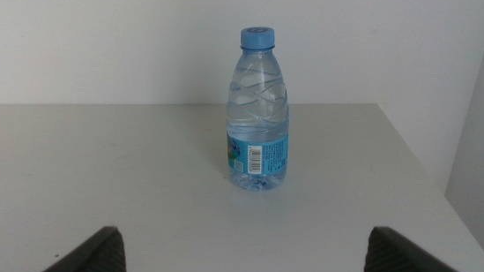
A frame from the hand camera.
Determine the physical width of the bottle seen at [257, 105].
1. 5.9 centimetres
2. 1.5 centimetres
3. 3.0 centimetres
1
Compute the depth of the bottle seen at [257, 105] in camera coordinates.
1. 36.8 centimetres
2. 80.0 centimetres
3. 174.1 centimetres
1
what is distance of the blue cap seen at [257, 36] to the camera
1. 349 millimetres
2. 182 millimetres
1
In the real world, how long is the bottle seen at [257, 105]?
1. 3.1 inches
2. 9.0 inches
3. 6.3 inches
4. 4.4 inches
3
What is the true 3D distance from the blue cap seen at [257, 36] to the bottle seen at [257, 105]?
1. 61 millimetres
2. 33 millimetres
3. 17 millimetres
1
